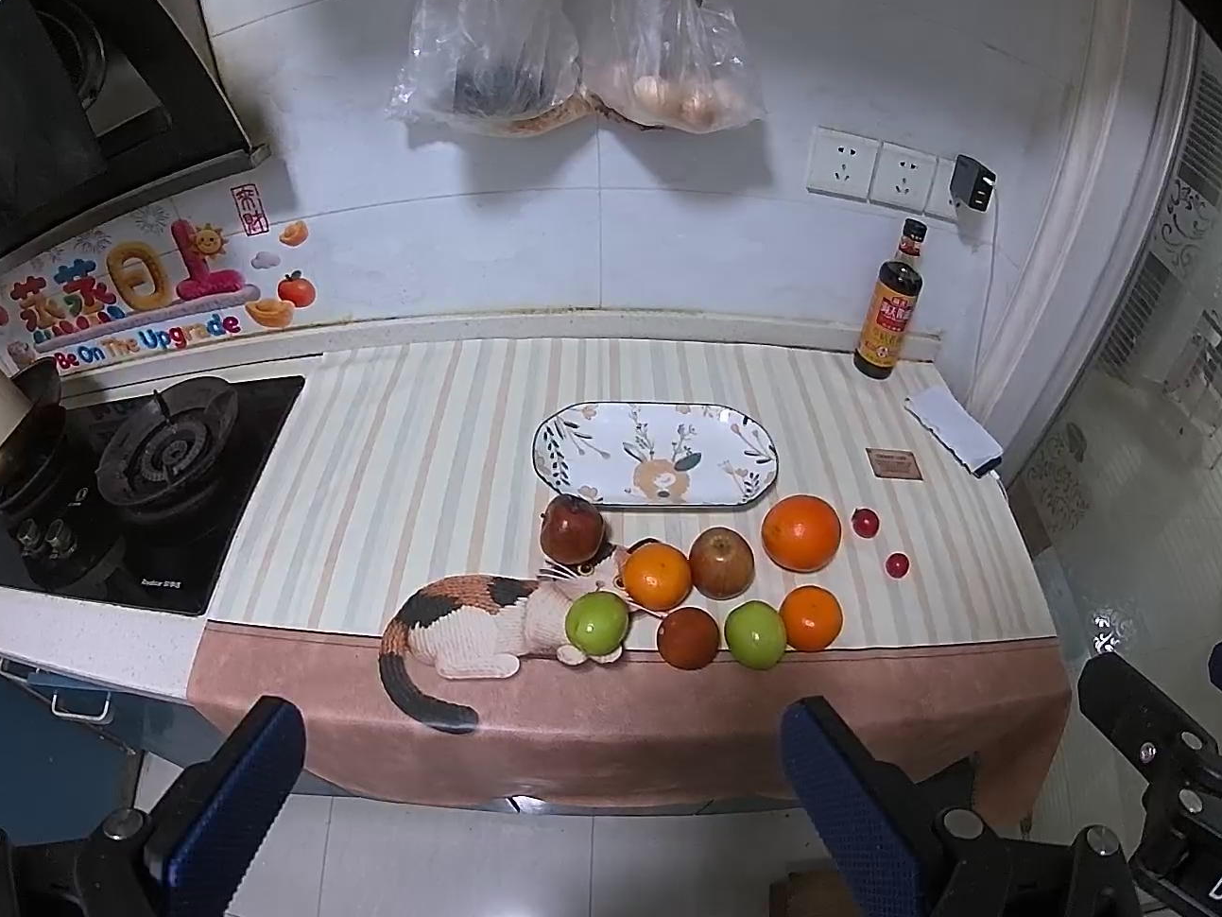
(1) If a camera's view just spans the oval flowered plate at column 616, row 454, would the dark brown fruit at column 574, row 526 at that same distance fit inside it too?
(a) yes (b) no
Solution: a
(2) With image x growing to the right, if the target is the bottle at column 900, row 283 and the gripper is at the dark brown fruit at column 574, row 526, is the error (target x minus gripper x) positive or negative?
(a) negative (b) positive
Solution: b
(3) Before grasping, the arm should get the bottle at column 900, row 283 into the image centre. Should the camera yaw right or left?
(a) right (b) left
Solution: a
(4) Say someone nudges the striped cloth at column 401, row 479 straight away from the middle of the picture. Would it slide left or right?
(a) right (b) left
Solution: b
(5) In a y-up frame laid over the photo, is the y component of the offset vector from the bottle at column 900, row 283 toward the dark brown fruit at column 574, row 526 negative or positive?
(a) positive (b) negative
Solution: b
